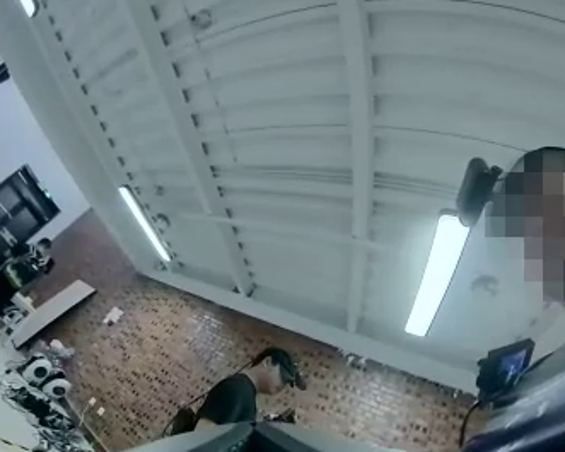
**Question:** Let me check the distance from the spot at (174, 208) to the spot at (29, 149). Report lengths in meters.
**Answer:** Estimated: 5.440 meters.

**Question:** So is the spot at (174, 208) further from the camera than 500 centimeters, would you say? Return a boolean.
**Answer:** False

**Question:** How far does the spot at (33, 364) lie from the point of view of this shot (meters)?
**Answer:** 1.933 meters or so.

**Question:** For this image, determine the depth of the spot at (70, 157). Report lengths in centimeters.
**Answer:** It's about 270.0 centimeters away.

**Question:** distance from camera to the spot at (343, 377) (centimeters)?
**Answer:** Looks like 218.8 centimeters.

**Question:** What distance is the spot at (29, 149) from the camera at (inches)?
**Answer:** 187.3 inches or so.

